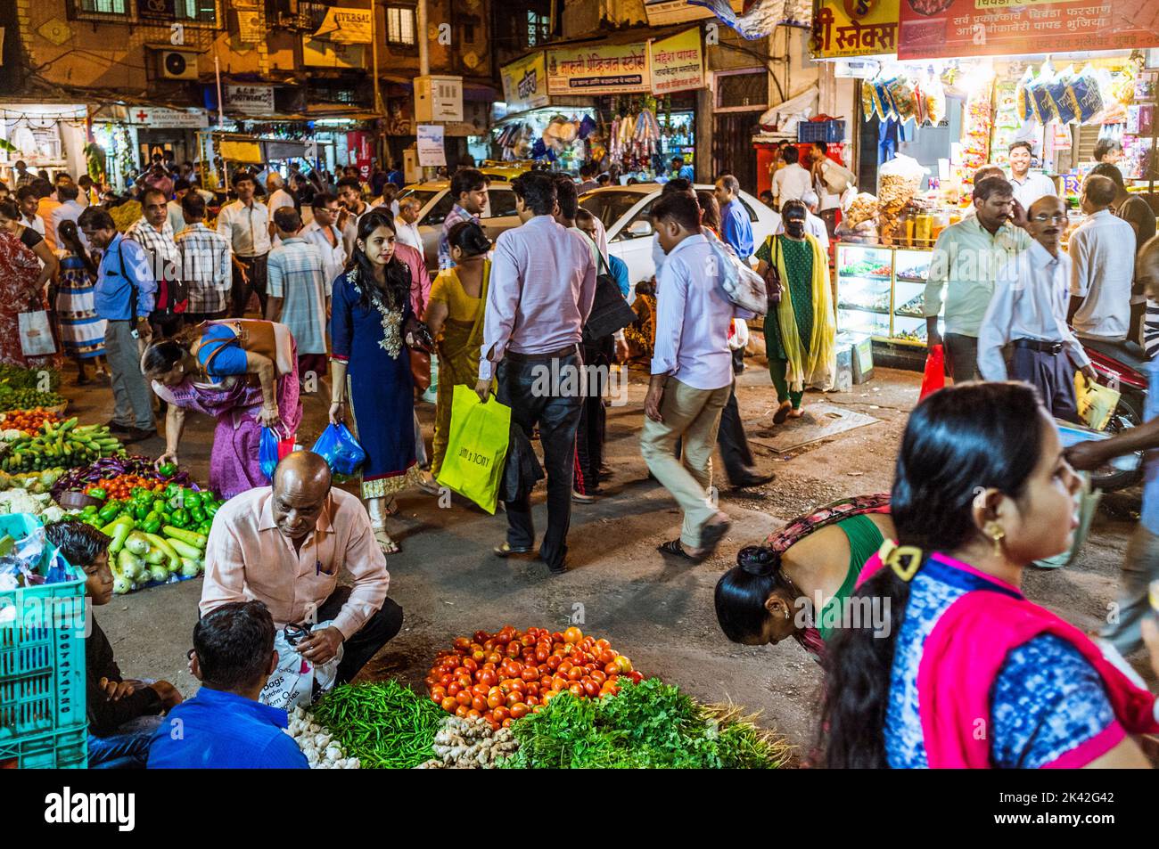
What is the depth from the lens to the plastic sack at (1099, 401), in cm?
654.3
